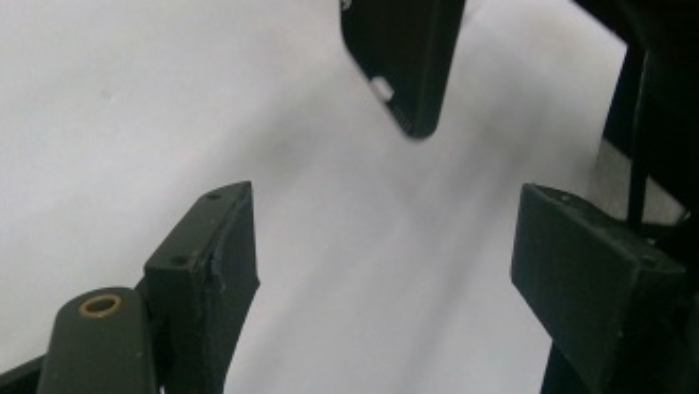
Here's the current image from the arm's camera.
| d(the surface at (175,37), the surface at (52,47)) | 5.8 cm |
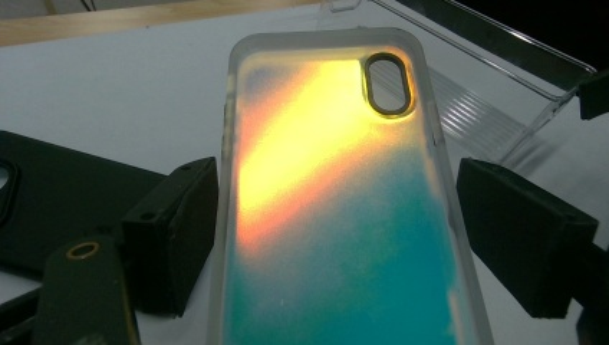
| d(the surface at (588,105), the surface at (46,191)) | 32.1 cm |
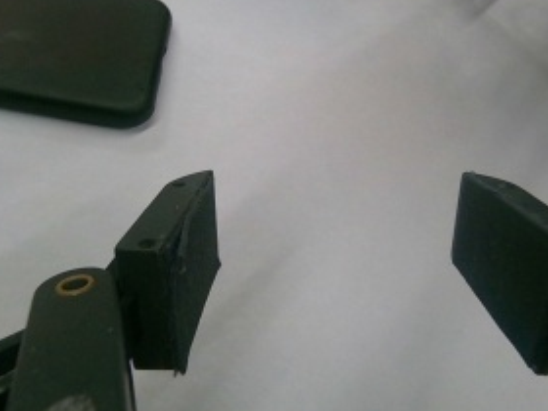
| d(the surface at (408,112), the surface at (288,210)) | 10.0 cm |
